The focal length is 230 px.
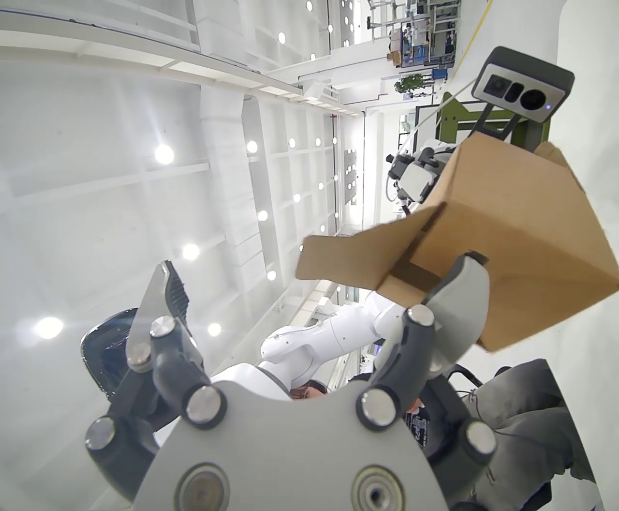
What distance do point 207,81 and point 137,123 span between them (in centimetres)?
137.9

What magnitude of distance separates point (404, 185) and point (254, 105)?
5453mm

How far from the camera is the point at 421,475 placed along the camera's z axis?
1.73 inches

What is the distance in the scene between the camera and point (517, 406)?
0.592 meters

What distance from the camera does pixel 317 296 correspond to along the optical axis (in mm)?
6319

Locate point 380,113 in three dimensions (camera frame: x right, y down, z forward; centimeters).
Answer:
(197.2, -318.3, 569.5)

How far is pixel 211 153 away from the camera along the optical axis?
4.403m

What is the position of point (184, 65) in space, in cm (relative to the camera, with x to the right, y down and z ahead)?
(-180.3, -268.2, 339.8)

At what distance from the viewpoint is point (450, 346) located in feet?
0.245

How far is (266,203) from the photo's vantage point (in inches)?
205.49

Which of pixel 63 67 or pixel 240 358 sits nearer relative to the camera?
pixel 63 67

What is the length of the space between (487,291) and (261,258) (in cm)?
532.4

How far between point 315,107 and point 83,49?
4.536m

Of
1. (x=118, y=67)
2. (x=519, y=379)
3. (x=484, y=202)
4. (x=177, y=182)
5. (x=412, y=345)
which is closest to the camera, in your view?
(x=412, y=345)

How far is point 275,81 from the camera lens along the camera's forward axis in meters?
4.319

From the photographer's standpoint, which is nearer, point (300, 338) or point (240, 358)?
point (300, 338)

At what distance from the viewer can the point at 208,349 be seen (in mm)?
4529

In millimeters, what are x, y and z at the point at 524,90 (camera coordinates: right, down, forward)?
(171, -115, 158)

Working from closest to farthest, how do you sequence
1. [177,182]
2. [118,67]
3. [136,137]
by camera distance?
[118,67], [136,137], [177,182]

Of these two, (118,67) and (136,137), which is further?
(136,137)

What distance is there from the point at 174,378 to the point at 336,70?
5599mm

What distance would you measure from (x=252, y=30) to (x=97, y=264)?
494.0cm

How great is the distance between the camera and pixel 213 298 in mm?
4730
